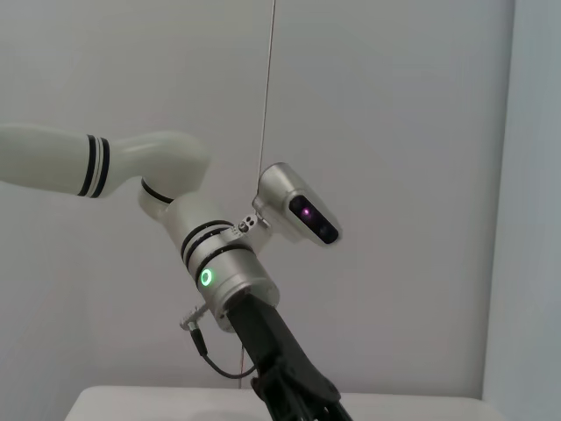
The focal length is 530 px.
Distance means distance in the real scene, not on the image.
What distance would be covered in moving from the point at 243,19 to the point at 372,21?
183 mm

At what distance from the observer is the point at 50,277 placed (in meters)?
0.77

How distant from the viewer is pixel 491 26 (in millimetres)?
782

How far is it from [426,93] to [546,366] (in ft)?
1.31

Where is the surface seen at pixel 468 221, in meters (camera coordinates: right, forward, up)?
(0.268, 0.787, -0.014)

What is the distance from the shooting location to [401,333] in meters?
0.79

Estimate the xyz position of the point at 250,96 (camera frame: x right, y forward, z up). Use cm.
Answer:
(-5.1, 74.9, 16.2)

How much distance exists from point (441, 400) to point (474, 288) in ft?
0.56

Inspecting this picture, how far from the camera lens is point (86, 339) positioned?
76.7 centimetres

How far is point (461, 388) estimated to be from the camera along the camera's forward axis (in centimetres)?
80.6

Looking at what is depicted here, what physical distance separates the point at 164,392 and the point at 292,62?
499 mm

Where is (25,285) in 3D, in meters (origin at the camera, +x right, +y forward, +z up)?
(-0.371, 0.762, -0.105)

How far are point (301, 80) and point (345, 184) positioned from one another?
0.530 feet

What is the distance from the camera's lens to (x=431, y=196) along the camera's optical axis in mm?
780

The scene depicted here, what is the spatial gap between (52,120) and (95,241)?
0.585 ft

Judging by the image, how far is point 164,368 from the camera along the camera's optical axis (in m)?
0.78

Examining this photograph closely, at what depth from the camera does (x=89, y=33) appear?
0.74 metres

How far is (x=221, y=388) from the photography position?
79.7 cm
